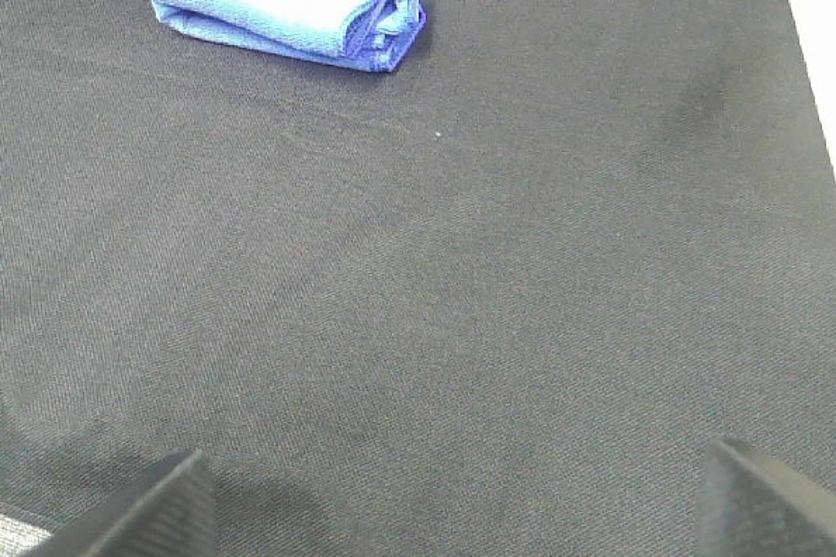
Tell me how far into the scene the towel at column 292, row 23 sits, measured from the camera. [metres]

about 0.458 m

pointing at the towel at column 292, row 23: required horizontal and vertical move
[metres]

0.093 m left / 0.084 m up

